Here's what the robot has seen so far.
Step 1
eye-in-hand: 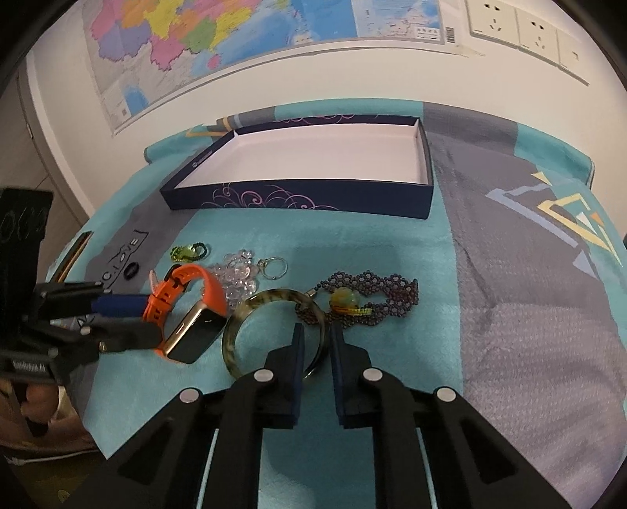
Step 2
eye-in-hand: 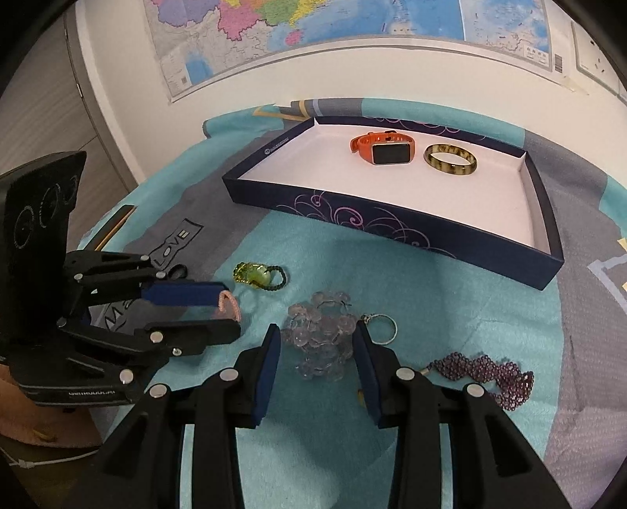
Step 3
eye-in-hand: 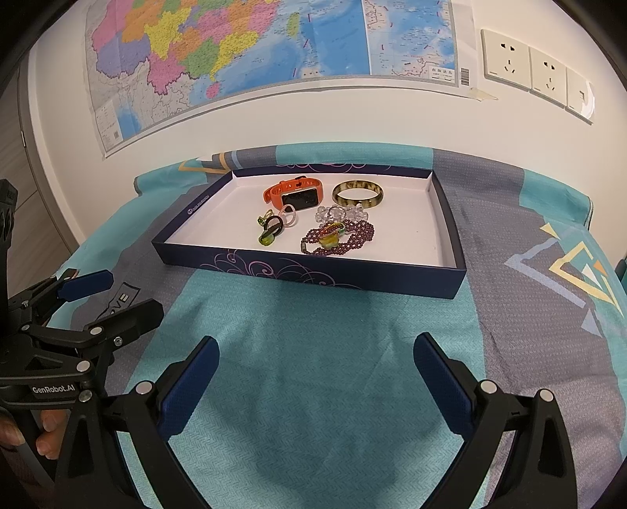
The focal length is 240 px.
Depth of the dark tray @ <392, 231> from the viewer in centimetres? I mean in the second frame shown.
15.7 centimetres
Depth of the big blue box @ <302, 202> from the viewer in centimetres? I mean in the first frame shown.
19.8 centimetres
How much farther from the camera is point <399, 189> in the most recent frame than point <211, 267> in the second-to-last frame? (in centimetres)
10.1 centimetres
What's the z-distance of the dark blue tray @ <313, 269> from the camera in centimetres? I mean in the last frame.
17.7 centimetres
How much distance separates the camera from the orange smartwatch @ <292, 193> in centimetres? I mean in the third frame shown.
25.6 centimetres
